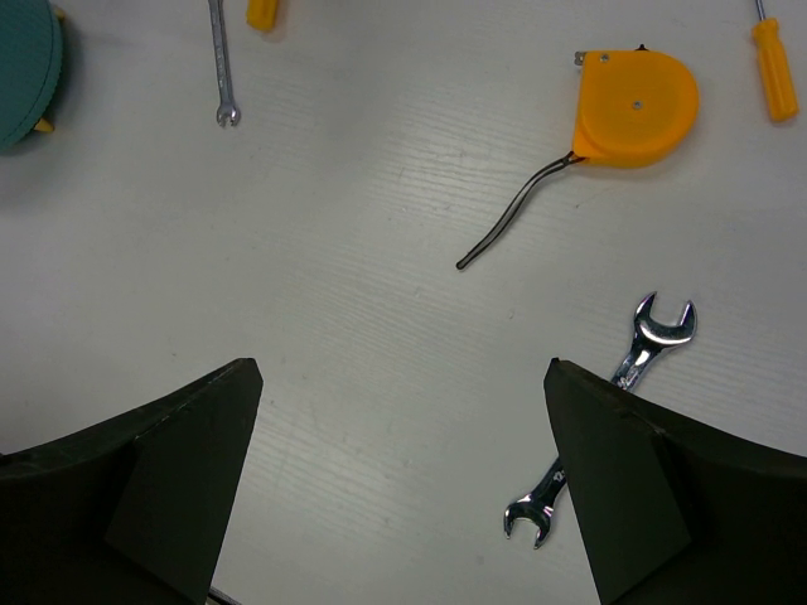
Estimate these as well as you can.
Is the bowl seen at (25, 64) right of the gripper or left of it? Going by the photo, left.
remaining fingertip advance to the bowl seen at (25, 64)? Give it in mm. 253 mm ahead.
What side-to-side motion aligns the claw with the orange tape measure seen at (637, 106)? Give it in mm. Looks like 116 mm to the right.
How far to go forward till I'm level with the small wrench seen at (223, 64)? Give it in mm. About 256 mm.
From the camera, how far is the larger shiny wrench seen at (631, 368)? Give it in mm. The camera is 248 mm from the larger shiny wrench seen at (631, 368).
